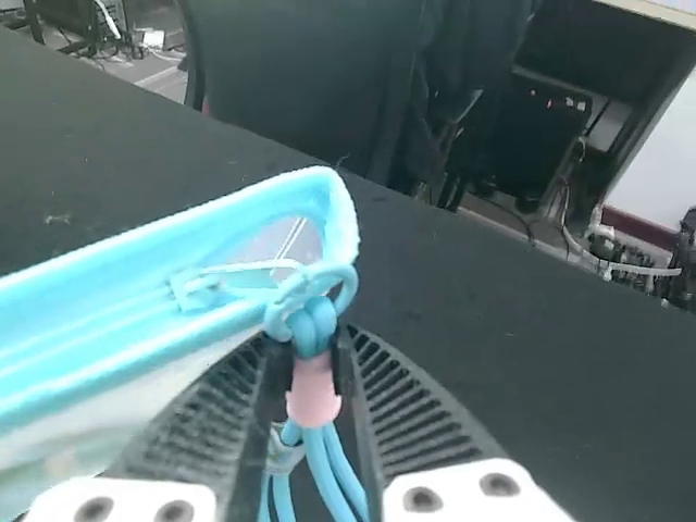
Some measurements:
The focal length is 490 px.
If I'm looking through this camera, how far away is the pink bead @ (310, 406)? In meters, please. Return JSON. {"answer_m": 0.130}
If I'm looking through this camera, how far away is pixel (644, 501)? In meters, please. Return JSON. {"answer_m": 0.283}
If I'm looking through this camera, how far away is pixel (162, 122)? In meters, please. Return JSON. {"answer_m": 0.461}
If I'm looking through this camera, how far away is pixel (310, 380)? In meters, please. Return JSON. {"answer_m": 0.127}
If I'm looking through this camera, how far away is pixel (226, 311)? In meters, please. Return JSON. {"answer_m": 0.124}
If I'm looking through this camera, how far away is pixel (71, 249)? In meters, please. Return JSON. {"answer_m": 0.342}
